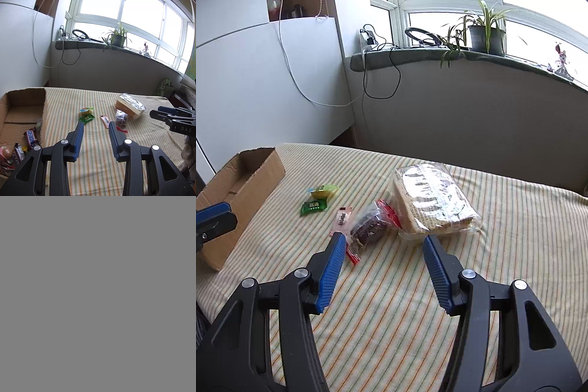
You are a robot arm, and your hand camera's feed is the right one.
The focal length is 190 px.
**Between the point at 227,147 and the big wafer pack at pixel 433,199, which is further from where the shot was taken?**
I'd go with the point at 227,147.

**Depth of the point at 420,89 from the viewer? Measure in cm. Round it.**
58 centimetres.

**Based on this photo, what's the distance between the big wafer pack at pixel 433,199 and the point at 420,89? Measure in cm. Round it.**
It's about 53 centimetres.

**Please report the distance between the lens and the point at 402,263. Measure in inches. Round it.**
Approximately 8 inches.

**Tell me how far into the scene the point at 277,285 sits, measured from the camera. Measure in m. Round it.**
It's roughly 0.06 metres from the lens.

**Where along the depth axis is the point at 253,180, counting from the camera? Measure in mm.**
I'd estimate 253 millimetres.

